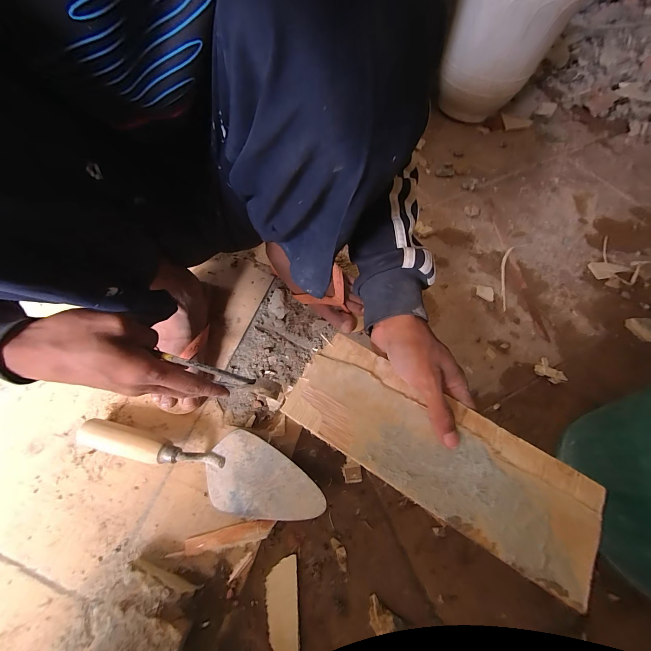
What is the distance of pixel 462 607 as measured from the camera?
0.982 ft

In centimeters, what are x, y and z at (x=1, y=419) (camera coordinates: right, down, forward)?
(-46.7, 13.5, 39.5)

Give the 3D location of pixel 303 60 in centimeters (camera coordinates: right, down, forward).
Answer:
(-0.9, -10.6, 11.0)

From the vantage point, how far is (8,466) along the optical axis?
366 mm

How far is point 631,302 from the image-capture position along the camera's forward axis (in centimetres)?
47.0

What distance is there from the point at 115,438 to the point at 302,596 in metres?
0.288

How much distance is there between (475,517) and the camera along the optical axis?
0.208 meters

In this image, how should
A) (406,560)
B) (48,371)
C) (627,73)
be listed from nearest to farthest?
(48,371) → (406,560) → (627,73)

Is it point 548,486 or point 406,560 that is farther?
point 406,560

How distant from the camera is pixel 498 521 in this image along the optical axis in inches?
8.19

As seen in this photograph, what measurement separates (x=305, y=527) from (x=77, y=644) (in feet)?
0.838

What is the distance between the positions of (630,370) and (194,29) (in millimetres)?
622

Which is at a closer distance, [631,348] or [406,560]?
[406,560]

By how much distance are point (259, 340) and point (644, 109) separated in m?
1.194

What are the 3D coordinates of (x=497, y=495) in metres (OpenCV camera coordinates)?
(0.134, 0.132, 0.214)

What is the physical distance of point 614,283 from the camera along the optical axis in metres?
0.492

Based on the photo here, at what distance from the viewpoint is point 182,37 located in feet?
0.488

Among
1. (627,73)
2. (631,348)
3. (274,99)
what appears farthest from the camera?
(627,73)

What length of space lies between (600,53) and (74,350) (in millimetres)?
1569

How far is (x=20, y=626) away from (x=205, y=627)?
8.07 inches

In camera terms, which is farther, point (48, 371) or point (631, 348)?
point (631, 348)

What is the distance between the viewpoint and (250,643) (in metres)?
0.289

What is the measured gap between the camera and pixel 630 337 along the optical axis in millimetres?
440
